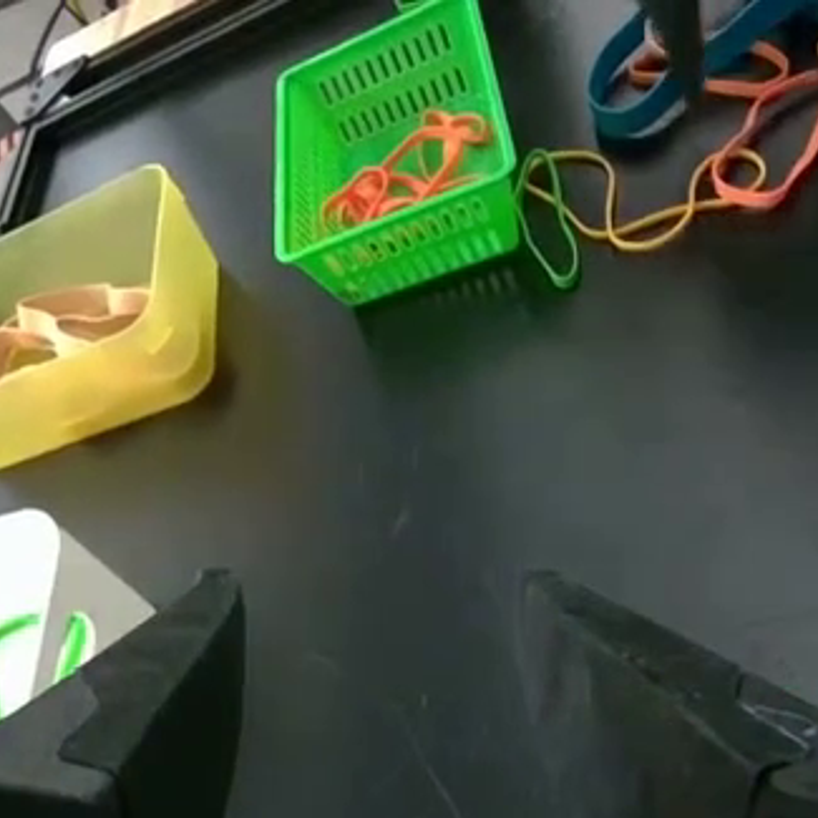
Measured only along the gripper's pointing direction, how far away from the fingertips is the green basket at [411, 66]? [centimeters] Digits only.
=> 39.2
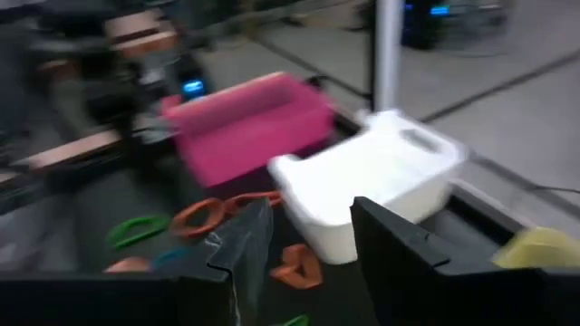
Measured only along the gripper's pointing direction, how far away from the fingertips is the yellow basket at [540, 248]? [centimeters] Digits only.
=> 12.1
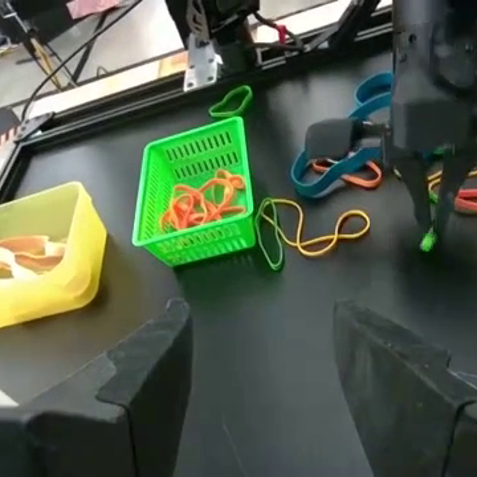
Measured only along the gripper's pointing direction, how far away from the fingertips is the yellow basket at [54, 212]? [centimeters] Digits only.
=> 36.8
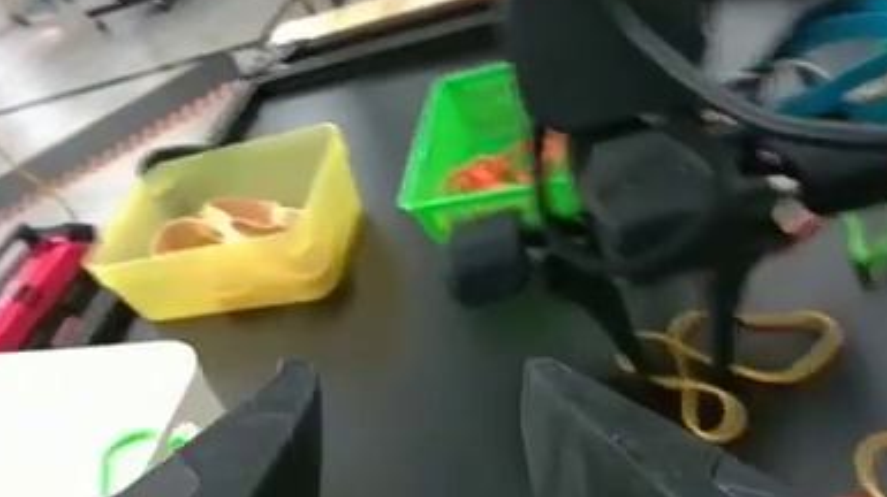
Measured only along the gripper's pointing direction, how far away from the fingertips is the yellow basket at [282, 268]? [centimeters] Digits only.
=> 37.1
